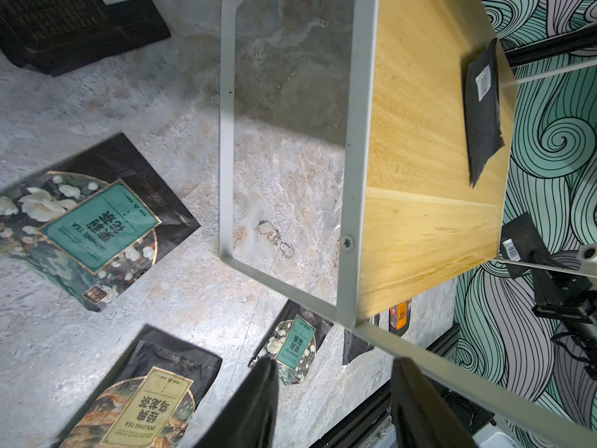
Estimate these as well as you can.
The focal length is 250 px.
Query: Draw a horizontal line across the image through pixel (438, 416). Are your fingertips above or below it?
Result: above
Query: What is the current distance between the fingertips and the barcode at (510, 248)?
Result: approx. 17.6 inches
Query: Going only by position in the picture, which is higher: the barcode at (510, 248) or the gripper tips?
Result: the barcode at (510, 248)
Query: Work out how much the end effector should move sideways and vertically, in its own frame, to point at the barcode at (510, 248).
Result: right 11.8 inches; down 5.2 inches
